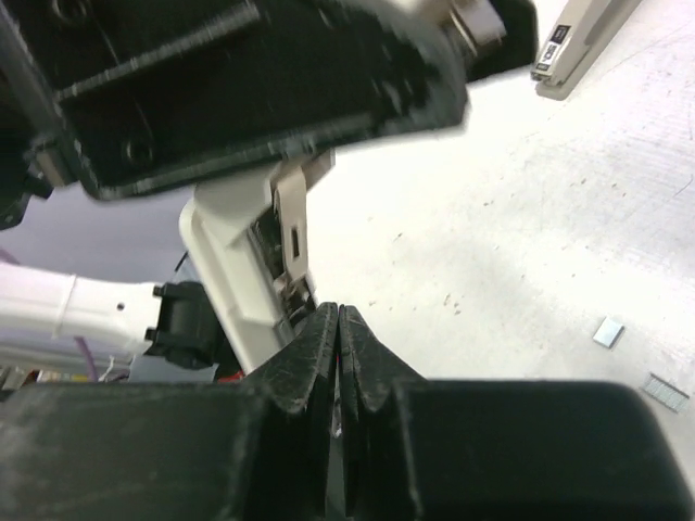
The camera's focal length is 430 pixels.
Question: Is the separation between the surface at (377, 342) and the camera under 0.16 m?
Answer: yes

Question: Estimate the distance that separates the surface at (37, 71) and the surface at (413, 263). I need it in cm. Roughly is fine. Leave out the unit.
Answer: 38

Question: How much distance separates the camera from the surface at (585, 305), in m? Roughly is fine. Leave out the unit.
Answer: 0.32

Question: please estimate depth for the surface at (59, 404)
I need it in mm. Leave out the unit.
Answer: 32

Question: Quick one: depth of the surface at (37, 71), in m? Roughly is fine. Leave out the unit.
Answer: 0.08

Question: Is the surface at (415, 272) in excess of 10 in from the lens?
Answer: yes

